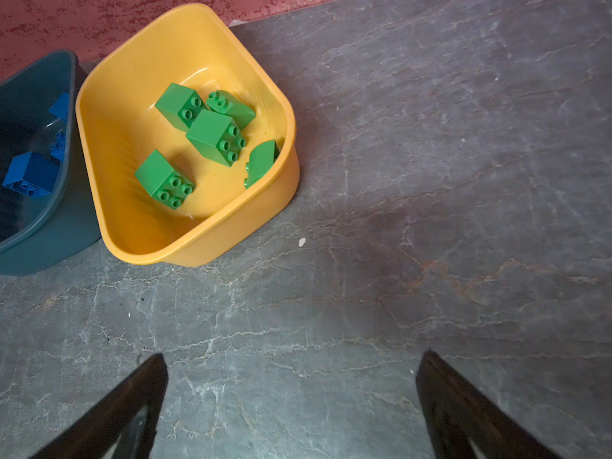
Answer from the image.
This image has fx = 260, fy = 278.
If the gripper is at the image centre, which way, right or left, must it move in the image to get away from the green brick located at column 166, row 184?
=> Right.
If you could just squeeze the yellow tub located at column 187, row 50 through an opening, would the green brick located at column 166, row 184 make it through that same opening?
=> Yes.
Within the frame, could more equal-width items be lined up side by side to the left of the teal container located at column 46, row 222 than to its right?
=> No.
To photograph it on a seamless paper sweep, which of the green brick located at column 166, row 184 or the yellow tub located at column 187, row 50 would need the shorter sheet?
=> The green brick.
